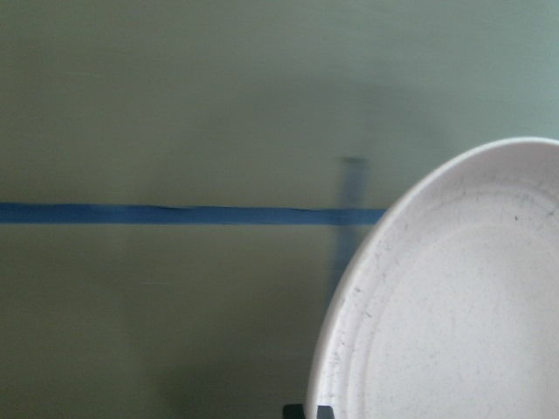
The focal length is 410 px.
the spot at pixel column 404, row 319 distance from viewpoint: 0.188 meters
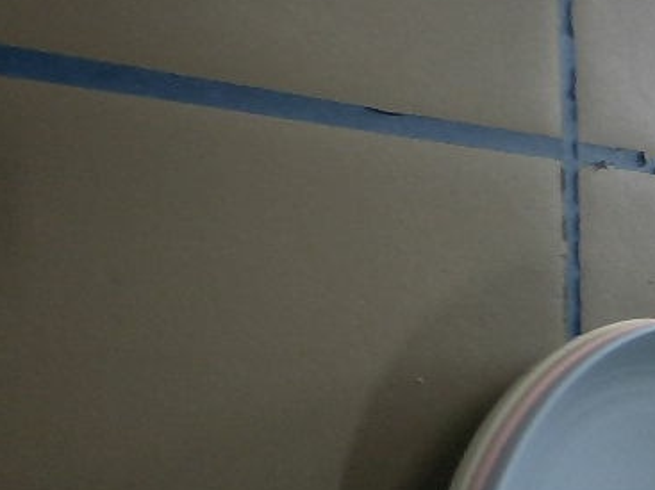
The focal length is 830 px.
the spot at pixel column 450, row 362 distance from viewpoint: 0.338 meters
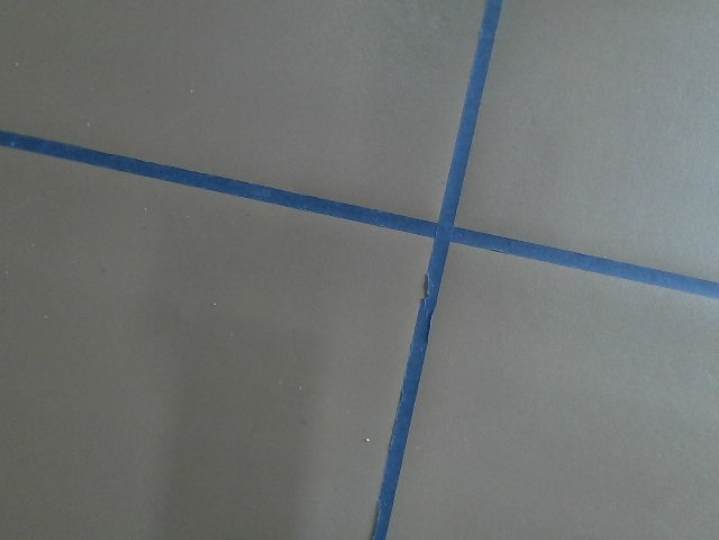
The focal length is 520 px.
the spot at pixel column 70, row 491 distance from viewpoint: 0.330 meters
